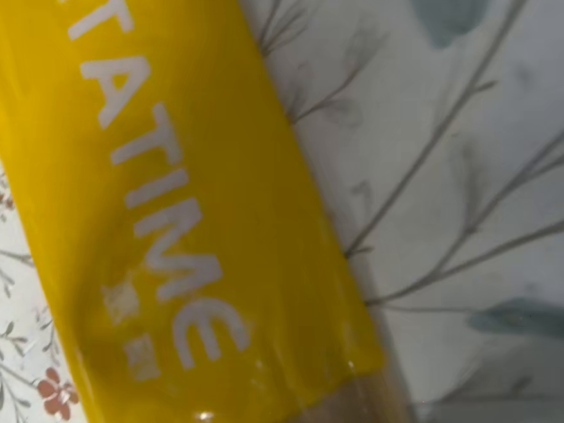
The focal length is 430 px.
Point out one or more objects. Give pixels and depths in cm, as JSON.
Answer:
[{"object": "yellow Pastatime bag", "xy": [172, 173], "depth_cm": 9.3}]

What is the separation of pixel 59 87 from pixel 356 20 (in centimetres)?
7.1

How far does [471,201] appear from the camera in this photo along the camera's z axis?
0.319 feet

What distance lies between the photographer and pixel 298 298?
9.5cm

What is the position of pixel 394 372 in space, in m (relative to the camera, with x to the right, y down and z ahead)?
(0.024, 0.035, 0.104)

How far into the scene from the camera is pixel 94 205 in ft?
0.320

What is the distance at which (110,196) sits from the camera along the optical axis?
0.096m

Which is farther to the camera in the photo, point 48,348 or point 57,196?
point 48,348

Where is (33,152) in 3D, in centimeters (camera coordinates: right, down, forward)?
(-6.6, -1.5, 10.4)

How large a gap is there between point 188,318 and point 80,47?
0.212 ft

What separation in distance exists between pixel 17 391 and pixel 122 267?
0.313 feet

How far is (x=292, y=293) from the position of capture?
3.71 inches

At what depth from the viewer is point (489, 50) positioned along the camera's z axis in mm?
94

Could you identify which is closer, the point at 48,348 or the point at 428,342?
the point at 428,342

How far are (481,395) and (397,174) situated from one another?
0.047 metres

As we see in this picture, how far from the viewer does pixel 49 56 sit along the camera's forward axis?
0.324 feet

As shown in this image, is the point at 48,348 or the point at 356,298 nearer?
the point at 356,298

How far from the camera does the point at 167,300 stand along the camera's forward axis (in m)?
0.094
